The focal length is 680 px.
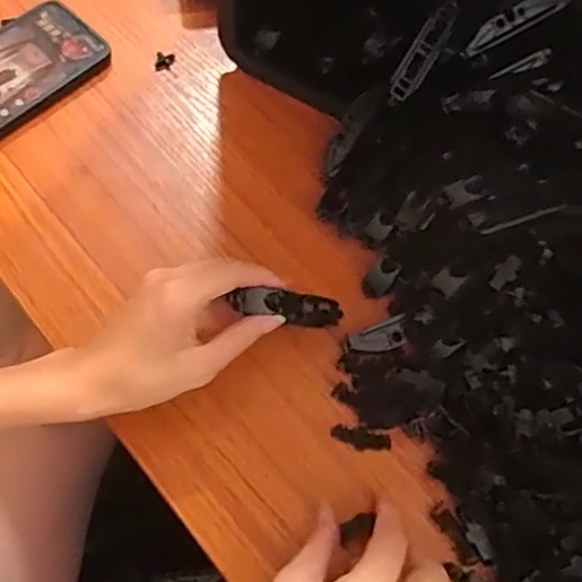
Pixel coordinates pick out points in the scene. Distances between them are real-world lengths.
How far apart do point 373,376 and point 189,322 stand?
5.06 inches

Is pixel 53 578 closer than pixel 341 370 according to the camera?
No

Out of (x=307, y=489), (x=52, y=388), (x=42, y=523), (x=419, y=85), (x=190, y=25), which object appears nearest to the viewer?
(x=52, y=388)

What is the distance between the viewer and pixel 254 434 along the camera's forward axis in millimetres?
419

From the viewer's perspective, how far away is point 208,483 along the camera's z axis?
1.334ft

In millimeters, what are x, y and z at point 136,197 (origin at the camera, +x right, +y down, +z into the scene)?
(-112, -68, 481)

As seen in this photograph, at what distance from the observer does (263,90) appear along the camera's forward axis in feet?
1.70

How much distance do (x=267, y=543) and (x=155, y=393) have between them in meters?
0.11

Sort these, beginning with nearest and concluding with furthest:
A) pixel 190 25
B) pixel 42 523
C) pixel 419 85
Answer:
pixel 419 85 < pixel 190 25 < pixel 42 523

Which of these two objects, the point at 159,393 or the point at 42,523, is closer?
the point at 159,393

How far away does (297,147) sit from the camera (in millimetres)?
492

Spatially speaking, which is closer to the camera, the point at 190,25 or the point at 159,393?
the point at 159,393

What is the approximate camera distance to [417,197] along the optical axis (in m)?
0.45

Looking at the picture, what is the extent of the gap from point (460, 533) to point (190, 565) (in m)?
0.40

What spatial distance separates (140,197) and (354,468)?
0.23 metres

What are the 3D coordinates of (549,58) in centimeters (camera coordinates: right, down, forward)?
(18.5, -16.7, 48.3)

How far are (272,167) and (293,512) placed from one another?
0.23 metres

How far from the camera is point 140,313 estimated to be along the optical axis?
36.7cm

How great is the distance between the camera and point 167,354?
1.194 ft

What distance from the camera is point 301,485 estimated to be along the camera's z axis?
0.41 meters

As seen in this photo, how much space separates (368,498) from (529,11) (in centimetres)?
35.2

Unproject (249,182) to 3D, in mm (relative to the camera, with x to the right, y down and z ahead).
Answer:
(-30, -78, 482)

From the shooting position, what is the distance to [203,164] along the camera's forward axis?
19.42 inches
